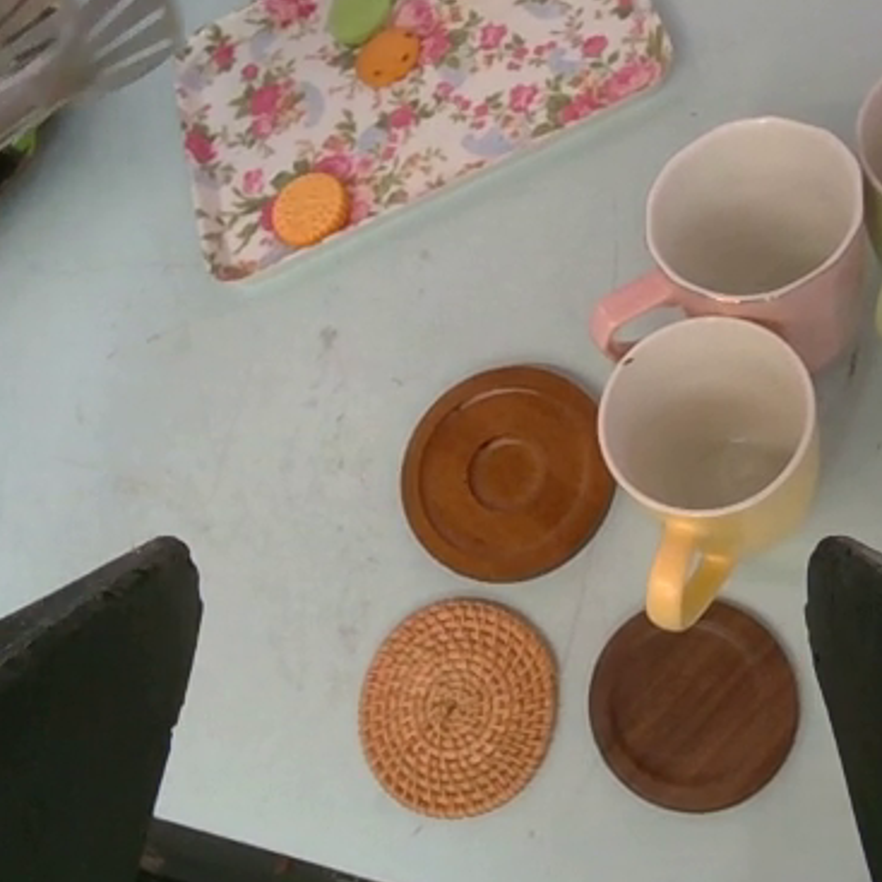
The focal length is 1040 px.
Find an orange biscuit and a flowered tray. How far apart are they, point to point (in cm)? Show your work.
Orange biscuit: at (311, 205), depth ~ 61.1 cm
Flowered tray: at (546, 42), depth ~ 60.5 cm
Offset in the image plane ~ 16.8 cm
Depth offset = 61.1 - 60.5 = 0.6 cm
Total distance = sqrt(offset in the image plane**2 + depth offset**2) = sqrt(16.8**2 + 0.6**2) = 16.8 cm
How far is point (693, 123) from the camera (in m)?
0.555
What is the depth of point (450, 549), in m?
0.505
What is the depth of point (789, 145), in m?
0.409
